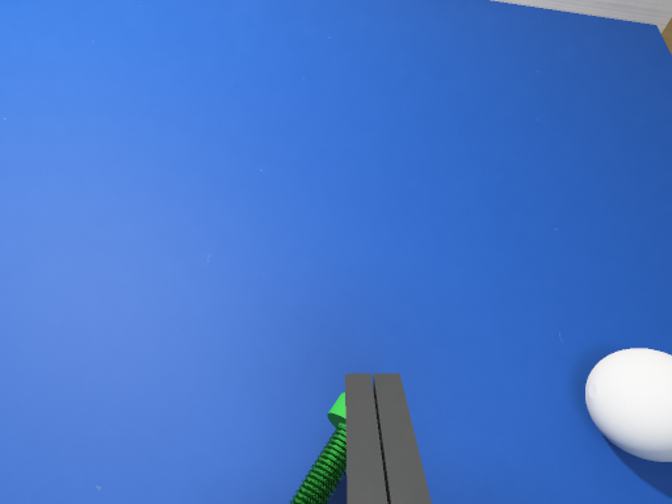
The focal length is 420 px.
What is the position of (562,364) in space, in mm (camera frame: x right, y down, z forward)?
(140, 69, 258)

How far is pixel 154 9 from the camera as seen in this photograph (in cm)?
51.4

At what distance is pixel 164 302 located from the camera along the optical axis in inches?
10.67

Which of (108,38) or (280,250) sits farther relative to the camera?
(108,38)

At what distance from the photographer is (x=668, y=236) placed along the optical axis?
32.7cm

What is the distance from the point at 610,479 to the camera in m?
0.220

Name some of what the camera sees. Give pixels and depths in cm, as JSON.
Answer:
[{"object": "bolt", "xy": [327, 462], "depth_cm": 20.0}]

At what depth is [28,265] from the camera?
0.283m

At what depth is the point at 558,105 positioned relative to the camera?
1.411ft

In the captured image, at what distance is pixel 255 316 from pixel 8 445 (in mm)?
141

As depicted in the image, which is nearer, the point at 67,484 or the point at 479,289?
the point at 67,484

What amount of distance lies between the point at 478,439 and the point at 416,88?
34.3 cm

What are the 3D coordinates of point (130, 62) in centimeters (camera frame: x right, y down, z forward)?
(-21.6, -20.0, 44.0)

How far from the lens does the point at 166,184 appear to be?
1.100 feet

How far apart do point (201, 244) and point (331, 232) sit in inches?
3.72

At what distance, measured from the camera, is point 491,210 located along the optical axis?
33.5cm

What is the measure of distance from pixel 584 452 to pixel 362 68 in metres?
0.397

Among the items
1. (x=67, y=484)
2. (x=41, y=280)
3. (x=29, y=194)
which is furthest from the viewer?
(x=29, y=194)
